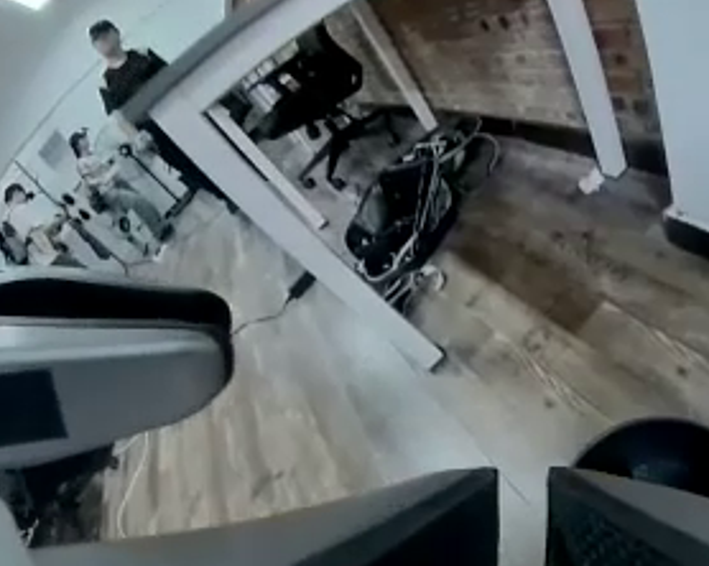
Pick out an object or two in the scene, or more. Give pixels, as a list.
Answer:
- bin (674, 460)

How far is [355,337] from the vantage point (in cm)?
118.4

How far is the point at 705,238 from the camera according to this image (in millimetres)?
513

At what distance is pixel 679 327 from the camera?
0.525 metres

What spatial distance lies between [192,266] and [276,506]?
2425mm

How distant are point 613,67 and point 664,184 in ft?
1.063

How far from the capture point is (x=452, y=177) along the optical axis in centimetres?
125.3

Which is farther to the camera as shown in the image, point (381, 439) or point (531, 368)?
point (381, 439)

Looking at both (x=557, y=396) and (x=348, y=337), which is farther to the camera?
(x=348, y=337)

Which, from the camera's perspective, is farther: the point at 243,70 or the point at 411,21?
the point at 411,21

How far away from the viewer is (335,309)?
1.349m

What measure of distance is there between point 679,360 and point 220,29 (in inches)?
35.01

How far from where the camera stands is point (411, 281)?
3.699 feet

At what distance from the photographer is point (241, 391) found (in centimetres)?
147.3

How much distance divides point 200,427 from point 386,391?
0.942 meters

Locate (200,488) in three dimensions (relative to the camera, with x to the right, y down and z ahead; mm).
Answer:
(-565, 677, 1307)

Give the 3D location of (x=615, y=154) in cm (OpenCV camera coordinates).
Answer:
(64.7, -34.8, 80.4)

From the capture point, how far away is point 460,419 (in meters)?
0.767
